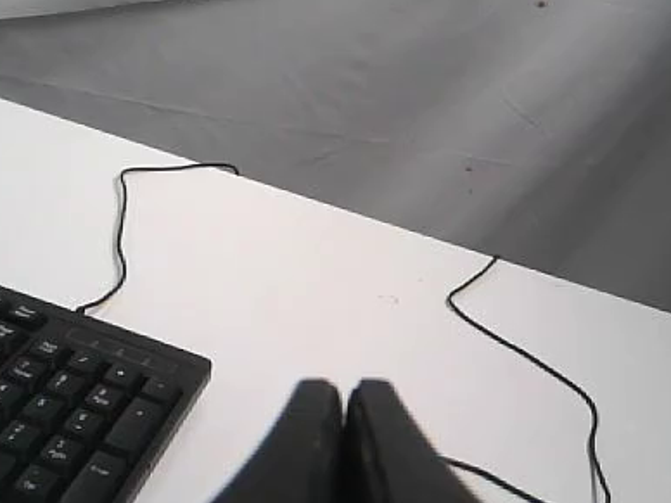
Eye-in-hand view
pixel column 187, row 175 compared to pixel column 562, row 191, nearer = Pixel column 187, row 175.
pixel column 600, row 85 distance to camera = 1.22 meters.
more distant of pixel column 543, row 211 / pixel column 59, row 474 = Pixel column 543, row 211.
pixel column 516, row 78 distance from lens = 1.23 meters.
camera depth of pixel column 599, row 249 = 1.32 meters.
